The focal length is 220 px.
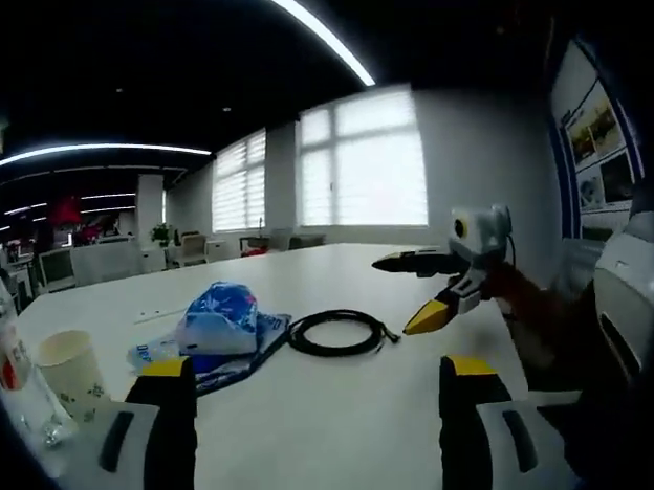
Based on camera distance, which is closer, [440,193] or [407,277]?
[407,277]

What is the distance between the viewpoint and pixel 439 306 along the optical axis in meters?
0.21

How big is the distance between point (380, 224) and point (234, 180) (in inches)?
128.15

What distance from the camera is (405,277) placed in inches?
31.54

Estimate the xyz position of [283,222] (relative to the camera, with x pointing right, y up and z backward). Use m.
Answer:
(-0.682, 0.356, -3.431)

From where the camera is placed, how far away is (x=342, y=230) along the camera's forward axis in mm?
2875

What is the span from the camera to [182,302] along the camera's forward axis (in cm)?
53.1

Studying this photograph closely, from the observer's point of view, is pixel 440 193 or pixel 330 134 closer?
pixel 440 193

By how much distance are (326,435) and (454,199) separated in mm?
2357

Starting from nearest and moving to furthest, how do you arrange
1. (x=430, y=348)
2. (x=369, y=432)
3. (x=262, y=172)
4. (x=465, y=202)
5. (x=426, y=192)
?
(x=369, y=432) < (x=430, y=348) < (x=465, y=202) < (x=426, y=192) < (x=262, y=172)

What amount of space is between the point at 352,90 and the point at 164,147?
3.48 metres

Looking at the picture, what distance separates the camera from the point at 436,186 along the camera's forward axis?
2106mm

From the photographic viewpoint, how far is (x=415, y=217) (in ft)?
7.61

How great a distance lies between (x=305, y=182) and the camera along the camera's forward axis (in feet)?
10.64

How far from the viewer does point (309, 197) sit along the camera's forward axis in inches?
126.26

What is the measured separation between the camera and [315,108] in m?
3.05

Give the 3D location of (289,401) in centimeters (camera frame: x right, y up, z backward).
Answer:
(-3.9, -16.4, -18.8)

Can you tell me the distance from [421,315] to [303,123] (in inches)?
144.98

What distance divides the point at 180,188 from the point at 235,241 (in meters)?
2.66

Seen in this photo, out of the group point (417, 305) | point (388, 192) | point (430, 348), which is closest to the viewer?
point (430, 348)

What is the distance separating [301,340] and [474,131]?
2.57 metres

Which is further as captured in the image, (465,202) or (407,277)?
(465,202)

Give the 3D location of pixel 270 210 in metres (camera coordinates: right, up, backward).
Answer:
(-0.931, 0.571, -3.589)
